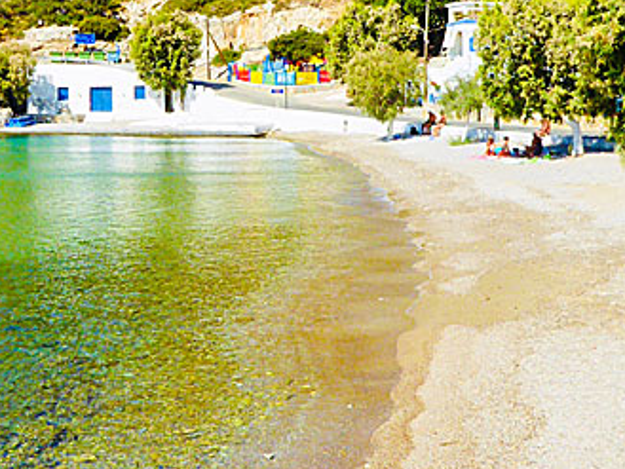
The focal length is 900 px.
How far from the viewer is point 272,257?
22417 mm

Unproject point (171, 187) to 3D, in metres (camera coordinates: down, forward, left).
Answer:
(-2.07, 38.00, 5.99)

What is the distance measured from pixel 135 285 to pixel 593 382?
10862mm

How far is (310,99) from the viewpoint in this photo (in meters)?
75.9

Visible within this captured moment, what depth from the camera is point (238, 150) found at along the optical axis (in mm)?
55275

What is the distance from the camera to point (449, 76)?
6358 cm

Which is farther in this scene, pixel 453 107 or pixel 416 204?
pixel 453 107

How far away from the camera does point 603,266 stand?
19.3 meters

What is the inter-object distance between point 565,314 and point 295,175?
86.9ft

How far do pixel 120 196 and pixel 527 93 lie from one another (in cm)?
1857

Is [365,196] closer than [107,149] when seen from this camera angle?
Yes

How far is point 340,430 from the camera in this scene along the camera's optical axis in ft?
37.3

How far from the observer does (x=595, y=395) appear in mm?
11553

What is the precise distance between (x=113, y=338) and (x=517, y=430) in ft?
25.0

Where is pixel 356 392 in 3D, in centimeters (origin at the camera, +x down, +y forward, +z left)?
(210, 1268, -58)

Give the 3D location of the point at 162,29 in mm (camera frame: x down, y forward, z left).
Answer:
(-16433, 70059, 12034)

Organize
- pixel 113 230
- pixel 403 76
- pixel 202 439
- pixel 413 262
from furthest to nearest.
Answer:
pixel 403 76 > pixel 113 230 > pixel 413 262 > pixel 202 439

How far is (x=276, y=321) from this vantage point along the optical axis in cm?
1644

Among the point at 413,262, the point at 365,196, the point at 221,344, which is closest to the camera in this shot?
the point at 221,344

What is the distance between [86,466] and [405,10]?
71.0 metres

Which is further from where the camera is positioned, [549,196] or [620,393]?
[549,196]

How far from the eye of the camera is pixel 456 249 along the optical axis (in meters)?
22.3

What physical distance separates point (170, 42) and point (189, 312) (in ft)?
185
